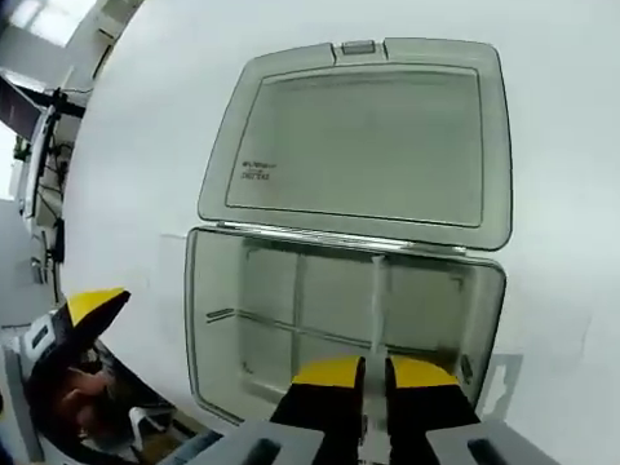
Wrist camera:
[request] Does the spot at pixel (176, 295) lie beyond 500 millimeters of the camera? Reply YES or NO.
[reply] NO
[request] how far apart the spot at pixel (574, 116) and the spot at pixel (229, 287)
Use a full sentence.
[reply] The Euclidean distance from the spot at pixel (574, 116) to the spot at pixel (229, 287) measures 263 millimeters.
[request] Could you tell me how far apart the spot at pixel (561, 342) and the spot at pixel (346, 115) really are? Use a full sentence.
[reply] A straight line from the spot at pixel (561, 342) to the spot at pixel (346, 115) would be 196 millimeters long.
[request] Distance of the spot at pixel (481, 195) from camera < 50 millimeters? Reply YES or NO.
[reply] NO
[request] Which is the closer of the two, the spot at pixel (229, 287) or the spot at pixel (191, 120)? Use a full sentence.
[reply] Weighing the spot at pixel (229, 287) against the spot at pixel (191, 120) for camera distance, the nearer is the spot at pixel (229, 287).
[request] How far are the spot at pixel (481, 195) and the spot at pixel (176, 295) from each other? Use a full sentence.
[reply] The real-world distance between the spot at pixel (481, 195) and the spot at pixel (176, 295) is approximately 242 millimeters.
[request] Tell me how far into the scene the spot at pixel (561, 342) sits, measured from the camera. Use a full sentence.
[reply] From the lens, the spot at pixel (561, 342) is about 100 millimeters away.
